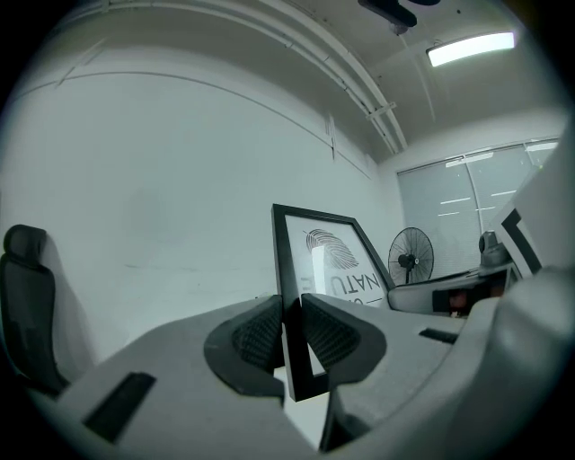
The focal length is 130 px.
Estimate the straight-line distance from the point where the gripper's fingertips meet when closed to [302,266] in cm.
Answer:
3.2

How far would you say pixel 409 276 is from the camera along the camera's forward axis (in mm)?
1270

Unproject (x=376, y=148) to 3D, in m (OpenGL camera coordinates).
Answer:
(1.619, 1.464, -2.014)

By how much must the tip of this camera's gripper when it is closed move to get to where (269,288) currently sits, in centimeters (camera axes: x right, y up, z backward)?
(-10.8, -27.8, -59.7)

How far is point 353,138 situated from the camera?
159.1cm

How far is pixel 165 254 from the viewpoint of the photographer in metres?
0.448

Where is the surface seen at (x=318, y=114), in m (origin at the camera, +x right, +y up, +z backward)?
(0.325, 1.228, -1.189)

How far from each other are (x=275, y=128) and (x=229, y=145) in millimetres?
396

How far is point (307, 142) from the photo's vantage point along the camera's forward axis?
1.005 m

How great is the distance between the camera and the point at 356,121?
5.993 feet

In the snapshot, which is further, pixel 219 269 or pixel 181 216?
pixel 219 269

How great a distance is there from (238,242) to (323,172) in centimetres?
87.7

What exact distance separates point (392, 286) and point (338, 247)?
0.091 meters

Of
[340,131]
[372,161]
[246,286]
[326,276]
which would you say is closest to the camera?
[326,276]

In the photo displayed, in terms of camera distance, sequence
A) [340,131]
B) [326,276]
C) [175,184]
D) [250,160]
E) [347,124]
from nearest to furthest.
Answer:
[326,276] < [175,184] < [250,160] < [340,131] < [347,124]

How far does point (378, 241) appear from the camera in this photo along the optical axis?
163.1 cm

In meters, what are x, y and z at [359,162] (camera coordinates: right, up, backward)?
(0.942, 0.877, -1.565)

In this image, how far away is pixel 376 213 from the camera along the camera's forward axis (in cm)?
168.1

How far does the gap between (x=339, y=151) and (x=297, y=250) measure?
4.961 feet

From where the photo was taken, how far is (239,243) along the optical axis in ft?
2.107

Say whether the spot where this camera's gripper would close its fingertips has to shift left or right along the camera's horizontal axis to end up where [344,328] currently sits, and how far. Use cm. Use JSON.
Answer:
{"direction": "right", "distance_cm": 2.2}

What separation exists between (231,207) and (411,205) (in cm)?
227.7

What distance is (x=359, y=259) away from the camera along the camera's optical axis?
6.29 inches

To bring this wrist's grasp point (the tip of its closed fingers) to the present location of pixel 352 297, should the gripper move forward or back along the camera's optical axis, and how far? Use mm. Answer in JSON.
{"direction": "forward", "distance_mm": 22}

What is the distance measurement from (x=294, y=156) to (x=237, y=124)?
432 millimetres

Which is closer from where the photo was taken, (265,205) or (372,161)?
(265,205)

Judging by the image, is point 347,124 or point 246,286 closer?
point 246,286
